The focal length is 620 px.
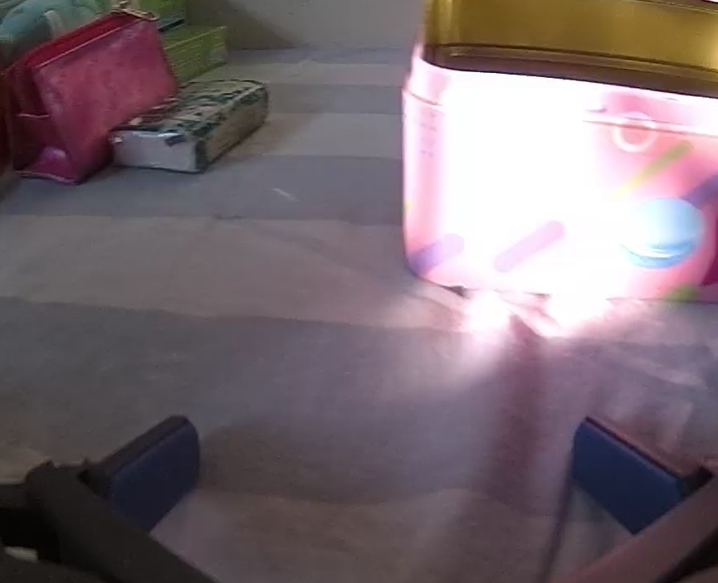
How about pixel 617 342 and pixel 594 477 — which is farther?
pixel 617 342

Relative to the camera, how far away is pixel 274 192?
0.239 metres

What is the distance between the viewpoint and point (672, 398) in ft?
0.466

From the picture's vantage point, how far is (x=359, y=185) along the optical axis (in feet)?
0.800

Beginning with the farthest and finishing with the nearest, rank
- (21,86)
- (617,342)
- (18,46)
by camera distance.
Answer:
1. (18,46)
2. (21,86)
3. (617,342)

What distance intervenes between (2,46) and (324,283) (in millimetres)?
286

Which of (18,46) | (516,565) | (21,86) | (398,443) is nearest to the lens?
(516,565)

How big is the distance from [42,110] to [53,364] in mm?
172

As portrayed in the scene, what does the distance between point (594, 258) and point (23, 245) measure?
0.205m

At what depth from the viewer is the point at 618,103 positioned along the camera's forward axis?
0.151 meters

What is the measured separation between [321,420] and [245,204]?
11.5cm

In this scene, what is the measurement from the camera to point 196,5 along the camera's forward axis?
493 mm

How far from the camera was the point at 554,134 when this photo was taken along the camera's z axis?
16.0 centimetres

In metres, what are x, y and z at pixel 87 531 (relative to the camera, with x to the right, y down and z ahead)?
(-0.035, 0.031, 0.070)

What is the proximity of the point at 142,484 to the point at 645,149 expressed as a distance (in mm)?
149

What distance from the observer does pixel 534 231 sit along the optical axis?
0.176m

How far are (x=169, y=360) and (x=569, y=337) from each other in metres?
0.109

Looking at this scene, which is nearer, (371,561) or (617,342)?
(371,561)

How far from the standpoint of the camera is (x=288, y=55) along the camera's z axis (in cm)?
45.8

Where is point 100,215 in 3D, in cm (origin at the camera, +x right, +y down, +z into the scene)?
(-10.4, -3.0, 23.2)

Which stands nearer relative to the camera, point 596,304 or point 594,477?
point 594,477

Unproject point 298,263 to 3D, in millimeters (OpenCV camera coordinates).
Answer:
(-19, -9, 197)

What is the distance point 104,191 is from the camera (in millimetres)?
252
